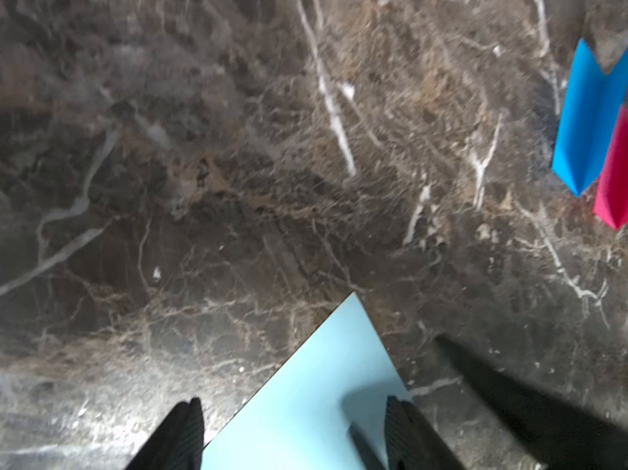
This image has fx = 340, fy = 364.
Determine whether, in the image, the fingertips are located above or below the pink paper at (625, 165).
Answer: Below.
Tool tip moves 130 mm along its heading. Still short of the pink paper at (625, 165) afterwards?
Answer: Yes.
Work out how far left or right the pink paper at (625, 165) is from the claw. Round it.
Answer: Right 34 cm.
